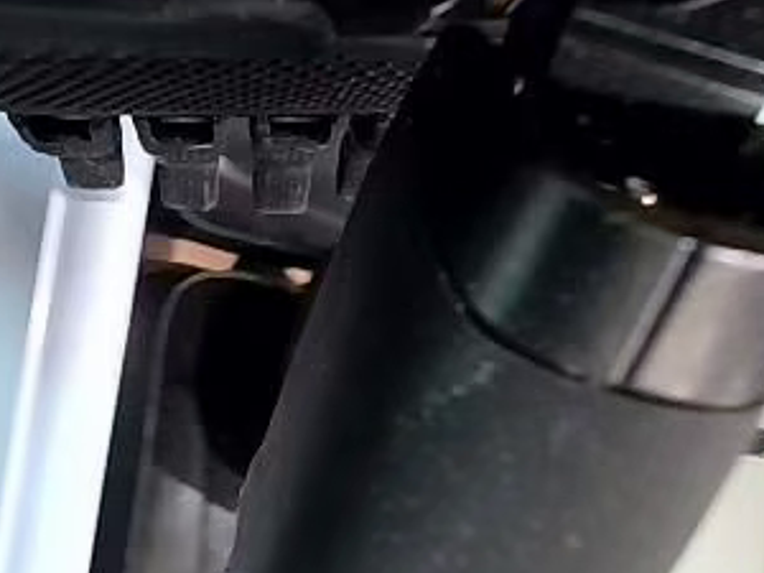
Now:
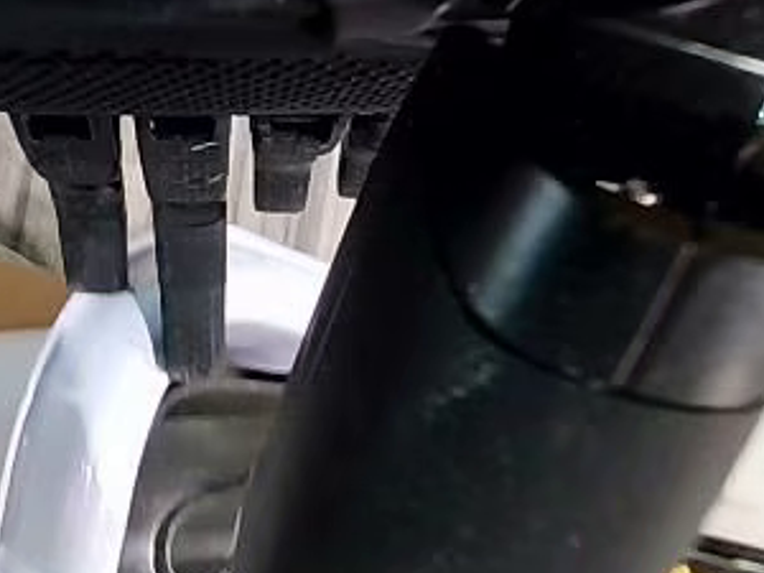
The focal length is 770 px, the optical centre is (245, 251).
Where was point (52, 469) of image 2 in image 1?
out of view
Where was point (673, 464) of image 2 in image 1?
on the gripper
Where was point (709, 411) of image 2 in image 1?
on the gripper
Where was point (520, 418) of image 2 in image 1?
on the gripper
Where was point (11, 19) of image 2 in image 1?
on the gripper
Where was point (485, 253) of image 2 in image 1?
on the gripper
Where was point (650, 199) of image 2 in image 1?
on the gripper
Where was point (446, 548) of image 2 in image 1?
on the gripper
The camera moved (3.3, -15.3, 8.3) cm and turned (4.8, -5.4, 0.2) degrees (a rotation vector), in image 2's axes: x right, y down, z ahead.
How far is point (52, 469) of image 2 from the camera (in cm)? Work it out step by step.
Same point in image 1: out of view, so can't triangulate
Depth ~ 18.8 cm
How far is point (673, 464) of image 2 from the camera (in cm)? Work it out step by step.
Same point in image 1: it moves with the camera, so can't triangulate
Depth ~ 6.3 cm
